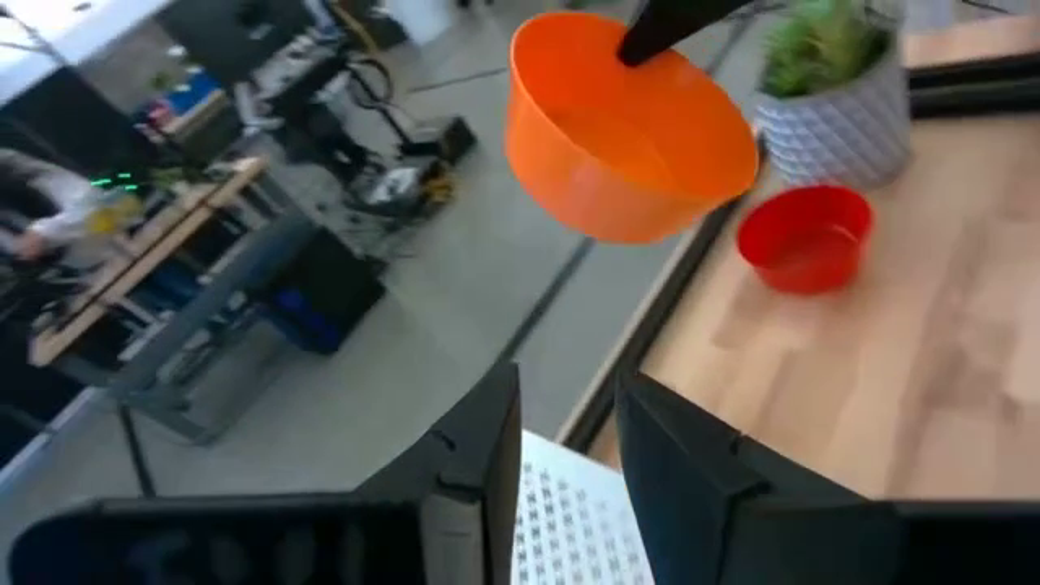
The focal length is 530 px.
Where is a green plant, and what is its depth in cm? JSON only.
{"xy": [824, 46], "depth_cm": 47.2}
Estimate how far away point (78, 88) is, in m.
2.709
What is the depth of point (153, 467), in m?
2.812
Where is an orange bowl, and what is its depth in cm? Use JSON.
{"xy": [634, 153], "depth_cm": 27.2}
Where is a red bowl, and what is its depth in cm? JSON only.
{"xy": [803, 233], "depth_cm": 54.3}
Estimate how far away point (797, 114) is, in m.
0.503
